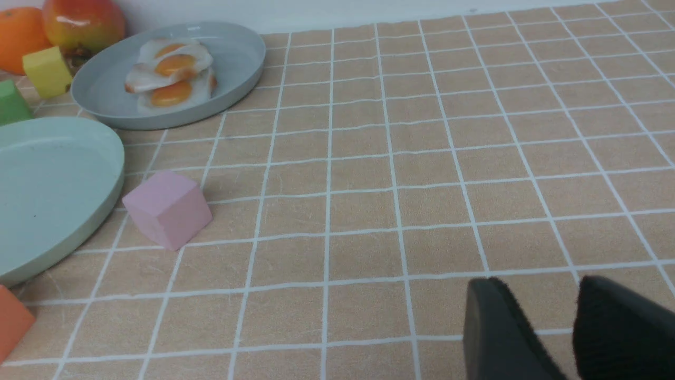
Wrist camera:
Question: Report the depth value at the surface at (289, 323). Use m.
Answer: That's 0.269 meters.

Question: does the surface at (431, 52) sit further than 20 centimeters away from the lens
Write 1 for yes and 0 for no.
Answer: 1

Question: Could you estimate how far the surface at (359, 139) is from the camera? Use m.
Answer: The camera is 0.386 meters from the surface at (359, 139).

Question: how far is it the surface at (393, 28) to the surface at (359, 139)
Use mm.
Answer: I get 200 millimeters.

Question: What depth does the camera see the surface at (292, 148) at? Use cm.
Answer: Its depth is about 38.7 centimeters.

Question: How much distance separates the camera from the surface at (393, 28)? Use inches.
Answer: Depth: 20.7 inches.

